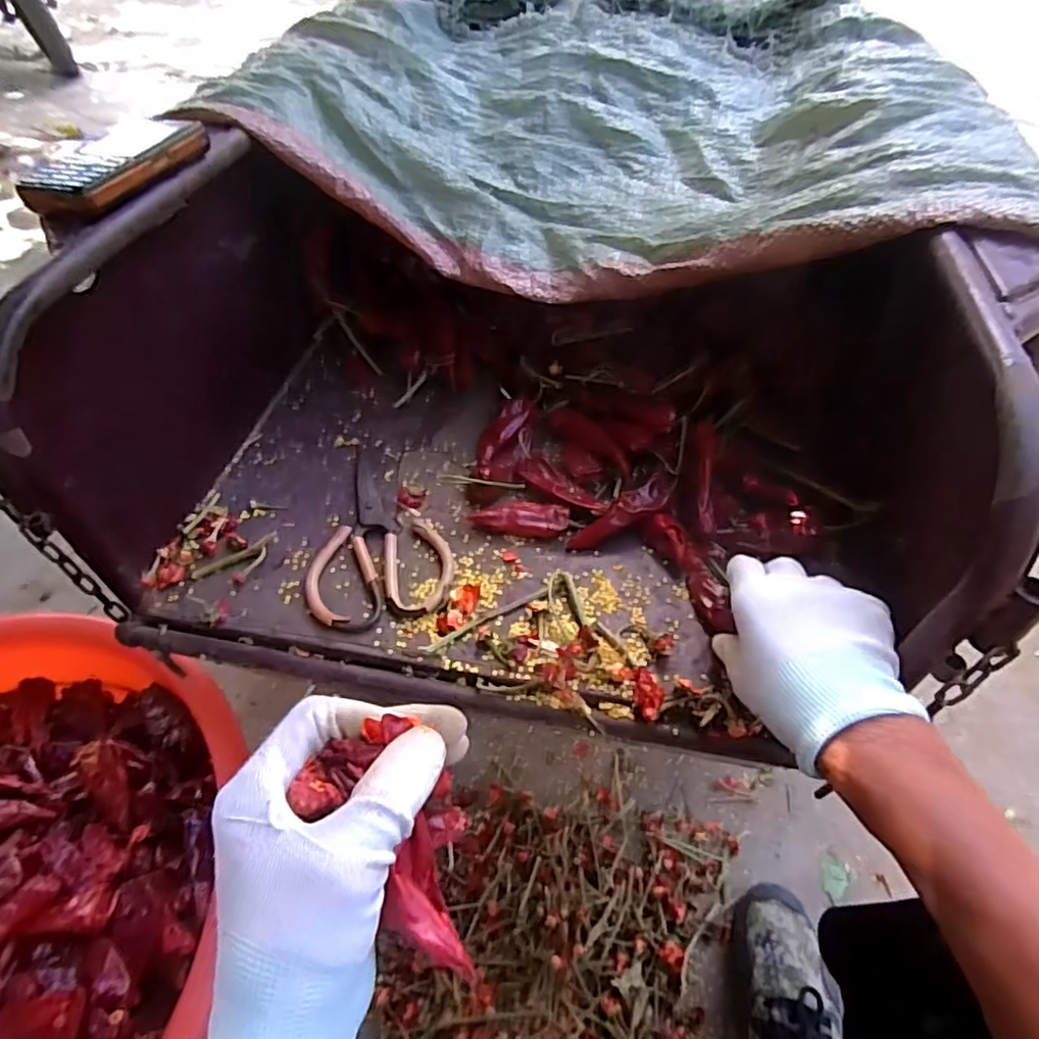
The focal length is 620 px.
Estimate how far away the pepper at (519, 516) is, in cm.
51.1
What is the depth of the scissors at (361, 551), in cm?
51.0
